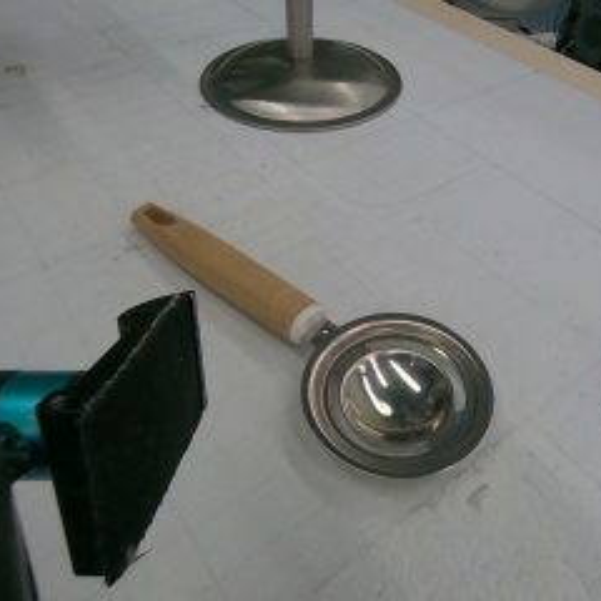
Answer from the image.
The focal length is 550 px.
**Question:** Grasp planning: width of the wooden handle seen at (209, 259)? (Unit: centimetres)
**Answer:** 2.0 centimetres or so.

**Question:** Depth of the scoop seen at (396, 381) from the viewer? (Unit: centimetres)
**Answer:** Depth: 21.3 centimetres.

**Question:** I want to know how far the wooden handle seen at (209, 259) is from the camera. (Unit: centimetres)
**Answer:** Estimated at 24.3 centimetres.

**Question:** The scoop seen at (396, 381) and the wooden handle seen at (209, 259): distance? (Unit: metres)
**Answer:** Roughly 0.100 metres in a straight line.

